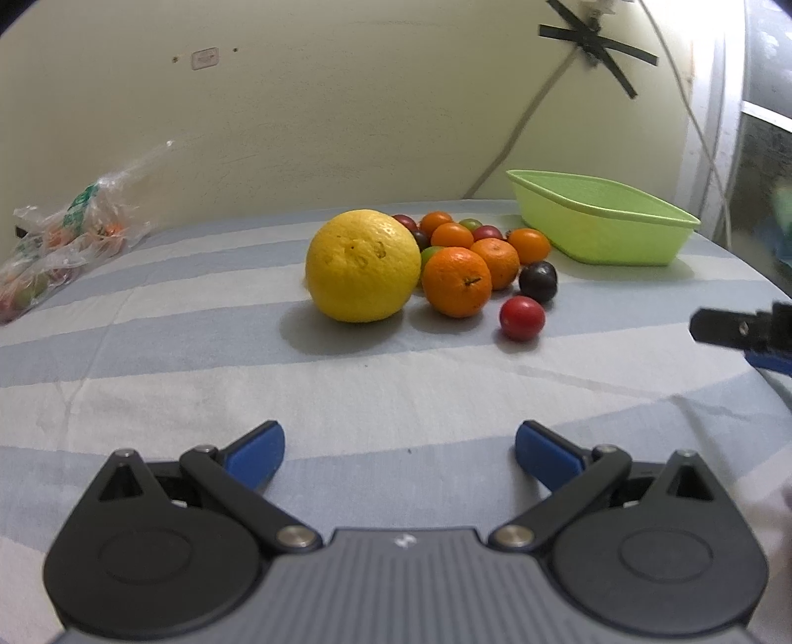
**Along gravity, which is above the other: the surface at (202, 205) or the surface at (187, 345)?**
the surface at (202, 205)

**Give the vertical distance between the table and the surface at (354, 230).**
2.2 inches

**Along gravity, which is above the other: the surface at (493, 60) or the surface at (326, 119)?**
the surface at (493, 60)

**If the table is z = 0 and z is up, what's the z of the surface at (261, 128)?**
4.3 inches

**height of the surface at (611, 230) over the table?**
1.5 inches

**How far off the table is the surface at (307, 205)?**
0.0 inches

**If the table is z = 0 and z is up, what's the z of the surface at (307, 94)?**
5.7 inches

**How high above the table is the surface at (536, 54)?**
8.4 inches

